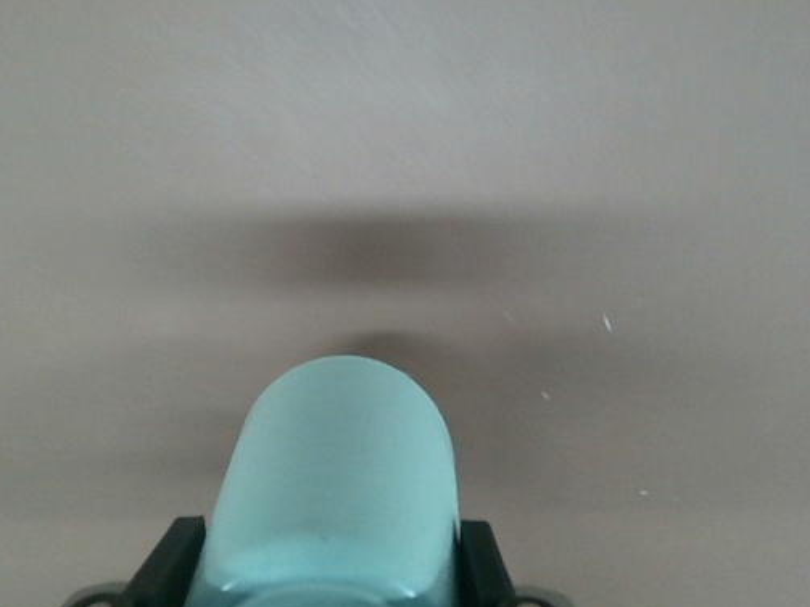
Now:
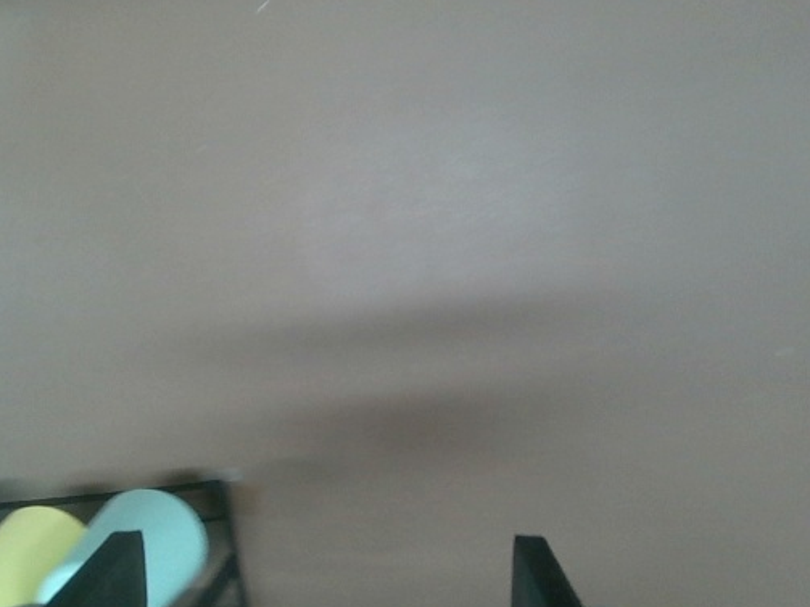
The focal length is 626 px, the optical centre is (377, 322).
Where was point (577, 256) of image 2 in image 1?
[246, 109]
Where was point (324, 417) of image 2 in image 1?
out of view
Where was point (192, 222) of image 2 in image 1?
out of view
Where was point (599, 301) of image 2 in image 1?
[284, 202]
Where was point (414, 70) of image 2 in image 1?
out of view
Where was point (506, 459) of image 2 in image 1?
[117, 464]
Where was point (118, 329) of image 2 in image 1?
out of view
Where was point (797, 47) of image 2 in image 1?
out of view
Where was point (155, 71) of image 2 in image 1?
out of view
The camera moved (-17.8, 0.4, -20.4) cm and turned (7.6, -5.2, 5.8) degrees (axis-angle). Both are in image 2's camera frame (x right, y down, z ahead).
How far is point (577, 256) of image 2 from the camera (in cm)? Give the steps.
In image 1: (246, 109)
Lens distortion: small
Without the rotation = (246, 109) rotated by (-7.6, 5.2, -5.8) degrees = (292, 211)
Shift in x = 292 − 577 = -285 px
Pixels from centre = 292 − 377 = -85 px
Depth = (focal length × move right − pixels from centre × move ahead) / shift = (626 × (-17.8) − (-85) × (-20.4)) / (-285) = (-11142.8 − 1734) / (-285) = -12876.8 / (-285) = 45.2 cm
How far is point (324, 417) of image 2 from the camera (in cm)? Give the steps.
In image 1: out of view, so can't triangulate
Estimated depth ≈ 48.1 cm
